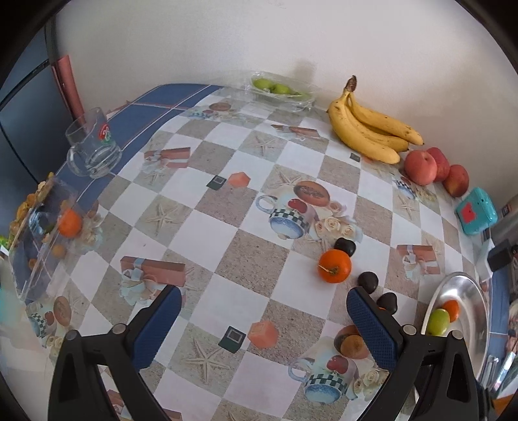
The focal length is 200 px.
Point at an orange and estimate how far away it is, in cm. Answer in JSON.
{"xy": [335, 265], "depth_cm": 19.2}
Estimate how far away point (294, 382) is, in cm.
15.8
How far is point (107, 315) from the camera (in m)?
0.172
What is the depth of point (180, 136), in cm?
31.6
